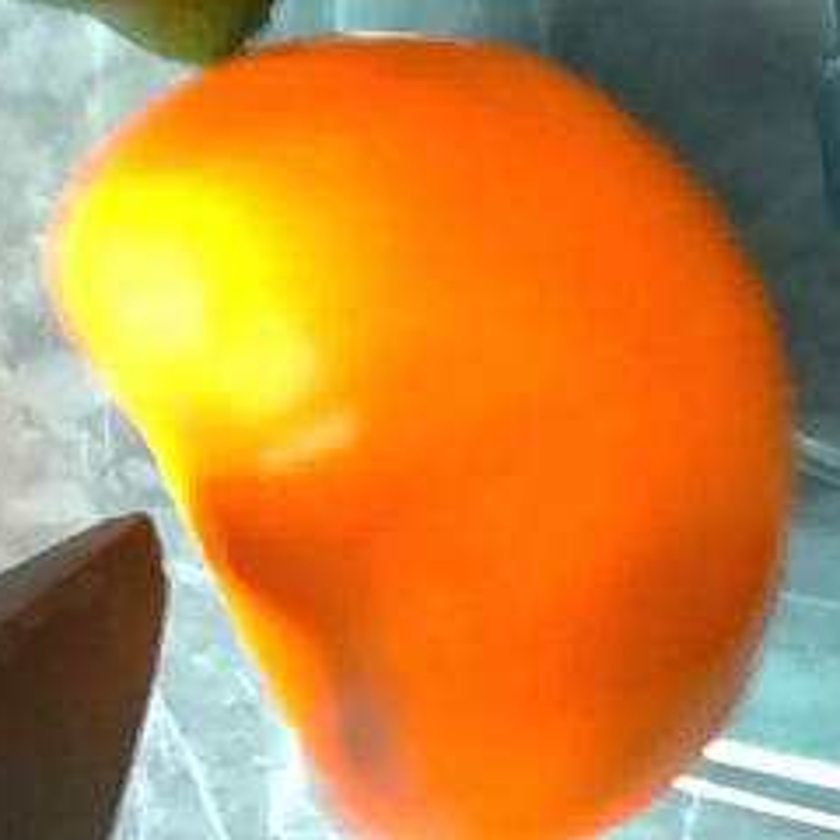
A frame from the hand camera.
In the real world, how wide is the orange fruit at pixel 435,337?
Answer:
5.5 cm
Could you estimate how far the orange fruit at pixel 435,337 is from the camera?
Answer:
10.7 cm
